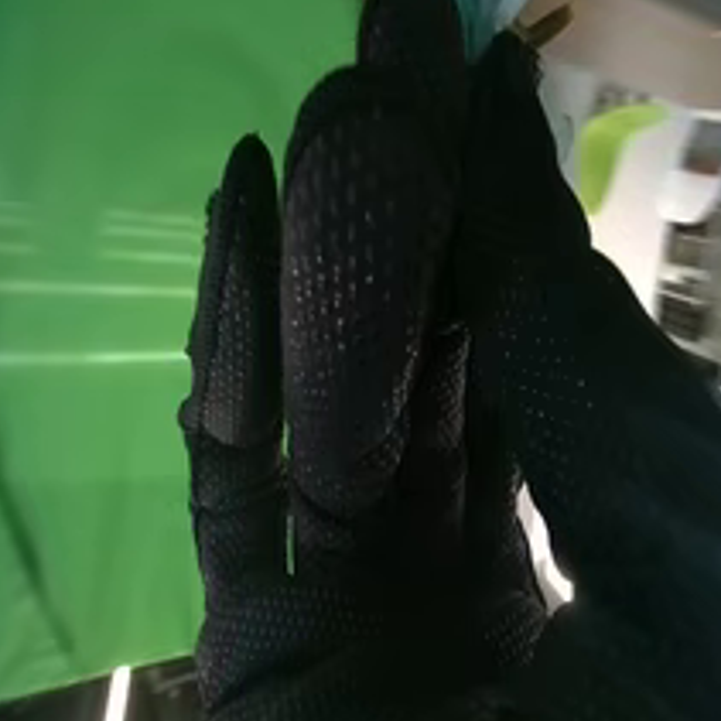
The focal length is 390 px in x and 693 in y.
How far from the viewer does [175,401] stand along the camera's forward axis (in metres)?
1.158

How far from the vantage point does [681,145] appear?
7.547ft

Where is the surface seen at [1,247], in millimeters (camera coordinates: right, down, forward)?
(-884, -156, 939)

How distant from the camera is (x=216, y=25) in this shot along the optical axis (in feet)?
3.319

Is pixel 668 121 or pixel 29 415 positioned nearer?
pixel 29 415

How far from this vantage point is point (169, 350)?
112.5 centimetres

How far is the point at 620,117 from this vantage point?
7.637 feet

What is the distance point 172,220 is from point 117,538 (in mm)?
581

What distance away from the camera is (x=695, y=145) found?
2.255 meters

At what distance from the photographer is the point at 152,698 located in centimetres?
235.1

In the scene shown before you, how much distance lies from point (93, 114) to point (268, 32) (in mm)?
455

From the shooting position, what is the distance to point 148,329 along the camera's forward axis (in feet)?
3.593

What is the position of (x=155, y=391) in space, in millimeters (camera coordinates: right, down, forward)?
(-606, 51, 1133)

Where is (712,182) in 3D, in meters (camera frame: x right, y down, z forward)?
(1.987, -0.565, 2.172)

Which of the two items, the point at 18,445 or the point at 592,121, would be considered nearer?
the point at 18,445

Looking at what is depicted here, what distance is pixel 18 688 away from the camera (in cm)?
113.4

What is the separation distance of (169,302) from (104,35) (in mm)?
398

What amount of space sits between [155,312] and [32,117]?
1.207 ft

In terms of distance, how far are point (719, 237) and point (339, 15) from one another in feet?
17.361

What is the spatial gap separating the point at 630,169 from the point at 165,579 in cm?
283.1

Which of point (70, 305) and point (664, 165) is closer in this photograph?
point (70, 305)
